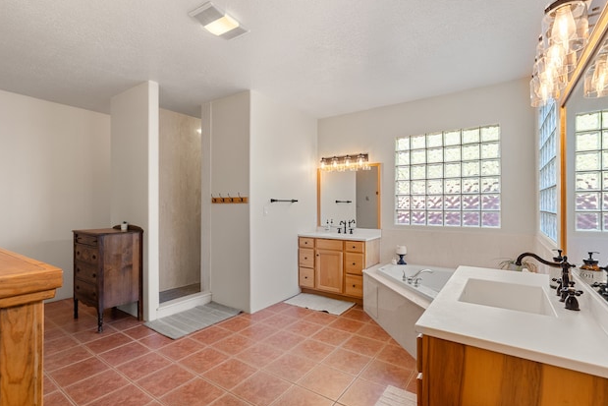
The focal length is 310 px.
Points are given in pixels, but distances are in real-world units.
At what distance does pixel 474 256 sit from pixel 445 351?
282 cm

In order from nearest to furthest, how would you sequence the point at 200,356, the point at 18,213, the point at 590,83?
1. the point at 590,83
2. the point at 200,356
3. the point at 18,213

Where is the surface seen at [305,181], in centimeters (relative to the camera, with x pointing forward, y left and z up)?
(446, -3, 31)

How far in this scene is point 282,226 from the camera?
4017mm

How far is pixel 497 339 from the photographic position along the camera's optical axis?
3.26ft

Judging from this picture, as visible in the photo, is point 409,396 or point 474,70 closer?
point 409,396

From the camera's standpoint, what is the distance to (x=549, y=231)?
99.0 inches

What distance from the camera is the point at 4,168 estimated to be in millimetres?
3551

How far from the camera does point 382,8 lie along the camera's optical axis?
2011mm

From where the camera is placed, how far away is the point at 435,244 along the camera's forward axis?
3.72 m

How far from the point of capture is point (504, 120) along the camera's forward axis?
3325 millimetres

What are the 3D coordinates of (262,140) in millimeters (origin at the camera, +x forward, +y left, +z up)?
(3711, 498, 760)

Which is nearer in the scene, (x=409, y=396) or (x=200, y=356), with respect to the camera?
(x=409, y=396)

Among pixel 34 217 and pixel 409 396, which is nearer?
pixel 409 396

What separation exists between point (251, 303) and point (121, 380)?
1.51 m

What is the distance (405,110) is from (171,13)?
9.55 ft

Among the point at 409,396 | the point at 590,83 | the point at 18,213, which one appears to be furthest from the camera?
the point at 18,213

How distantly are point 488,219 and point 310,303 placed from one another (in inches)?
91.1

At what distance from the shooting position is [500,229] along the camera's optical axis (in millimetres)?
3353

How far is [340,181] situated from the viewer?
14.8 feet

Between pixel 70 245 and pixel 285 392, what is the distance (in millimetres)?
3644

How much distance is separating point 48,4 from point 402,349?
11.9 ft

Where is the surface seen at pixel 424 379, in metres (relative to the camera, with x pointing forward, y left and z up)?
(1.08, -0.42, -0.62)
